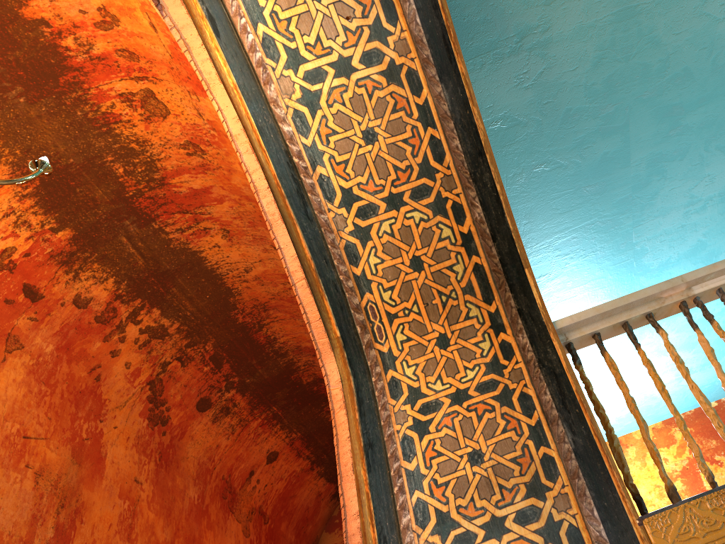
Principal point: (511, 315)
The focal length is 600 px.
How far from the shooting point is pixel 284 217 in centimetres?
313

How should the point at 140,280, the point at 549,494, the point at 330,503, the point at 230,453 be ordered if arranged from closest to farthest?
1. the point at 549,494
2. the point at 140,280
3. the point at 230,453
4. the point at 330,503

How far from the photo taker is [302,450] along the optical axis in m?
6.71

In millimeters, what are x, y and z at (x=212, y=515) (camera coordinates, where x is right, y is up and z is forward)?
(-2616, -1793, 5408)

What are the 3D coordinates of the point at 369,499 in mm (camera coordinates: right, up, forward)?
(-611, -833, 2735)

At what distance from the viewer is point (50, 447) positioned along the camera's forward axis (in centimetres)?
385

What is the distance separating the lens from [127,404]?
4.68 metres

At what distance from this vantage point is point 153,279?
4.64m

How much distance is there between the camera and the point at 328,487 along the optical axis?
7322mm

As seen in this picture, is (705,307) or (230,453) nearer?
(705,307)

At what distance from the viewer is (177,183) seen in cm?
428

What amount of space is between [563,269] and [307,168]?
2.38m

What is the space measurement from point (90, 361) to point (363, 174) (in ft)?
9.13

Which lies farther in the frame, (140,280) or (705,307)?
(140,280)

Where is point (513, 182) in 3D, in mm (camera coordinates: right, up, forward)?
(24, 910, 4135)

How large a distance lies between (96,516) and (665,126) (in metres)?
4.63

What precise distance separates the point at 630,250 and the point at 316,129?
2.80 meters

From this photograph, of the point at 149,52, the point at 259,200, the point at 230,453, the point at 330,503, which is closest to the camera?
the point at 259,200

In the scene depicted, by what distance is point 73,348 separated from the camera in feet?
13.9

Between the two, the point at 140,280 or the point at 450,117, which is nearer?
the point at 450,117

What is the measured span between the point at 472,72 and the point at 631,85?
3.47 feet

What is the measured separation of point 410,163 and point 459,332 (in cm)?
93

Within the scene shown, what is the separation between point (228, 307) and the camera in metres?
5.18
